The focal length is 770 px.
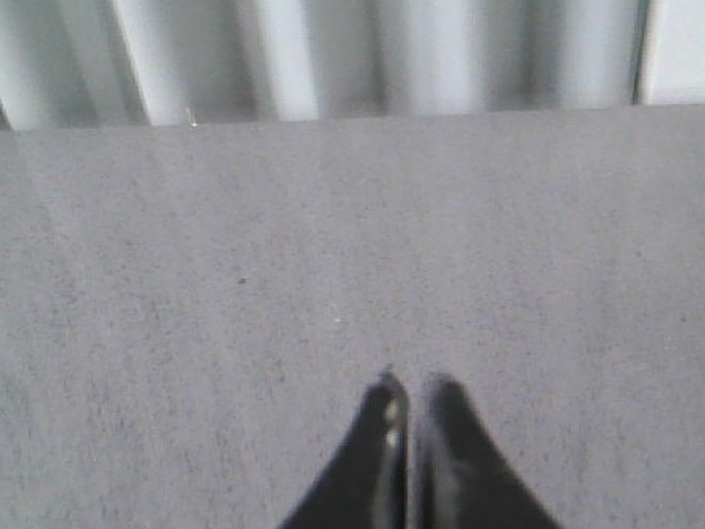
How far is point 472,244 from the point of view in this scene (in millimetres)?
499

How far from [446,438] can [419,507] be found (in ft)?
0.03

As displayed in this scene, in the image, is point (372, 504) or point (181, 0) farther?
point (181, 0)

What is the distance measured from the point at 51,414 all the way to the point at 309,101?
13.04 inches

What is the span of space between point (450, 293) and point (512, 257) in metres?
0.05

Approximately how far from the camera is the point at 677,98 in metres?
0.62

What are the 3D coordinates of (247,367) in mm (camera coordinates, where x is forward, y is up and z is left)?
(434, -57, 57)

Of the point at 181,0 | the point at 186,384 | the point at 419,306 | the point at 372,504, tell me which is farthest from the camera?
the point at 181,0

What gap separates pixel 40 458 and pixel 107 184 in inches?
9.97

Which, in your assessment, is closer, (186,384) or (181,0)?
(186,384)

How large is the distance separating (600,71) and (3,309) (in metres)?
0.47

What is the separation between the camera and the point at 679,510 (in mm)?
340

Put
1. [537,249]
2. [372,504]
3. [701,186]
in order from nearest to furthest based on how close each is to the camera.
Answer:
[372,504] < [537,249] < [701,186]

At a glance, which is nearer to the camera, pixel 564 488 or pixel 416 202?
pixel 564 488

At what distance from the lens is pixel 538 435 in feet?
1.24

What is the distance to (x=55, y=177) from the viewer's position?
61.3cm

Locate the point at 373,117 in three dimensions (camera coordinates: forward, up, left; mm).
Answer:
(646, 124, -18)

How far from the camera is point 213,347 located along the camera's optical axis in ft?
1.48

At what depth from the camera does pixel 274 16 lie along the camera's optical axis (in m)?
0.60

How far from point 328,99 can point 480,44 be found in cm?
13.5

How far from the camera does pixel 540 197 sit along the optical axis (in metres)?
0.53

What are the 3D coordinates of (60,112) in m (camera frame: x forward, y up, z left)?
(0.697, 0.134, 0.256)

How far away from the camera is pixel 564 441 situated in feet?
1.23
